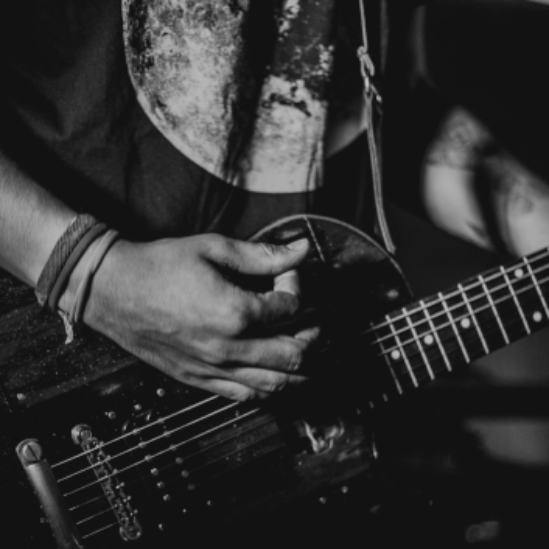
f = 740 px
Prompt: how long is the guitar bridge located at (x=108, y=482) actually, not in the image
Report lengths in millimeters. Digits only.
Response: 85

Prompt: What is the true 3D distance from the guitar bridge located at (x=108, y=482) to the electric guitar located at (x=140, y=444) (millimeters)? Digits only.
Response: 34

Prompt: What's the camera's distance to the guitar bridge located at (x=108, y=482) (millimeters)? Digits only.
Response: 494

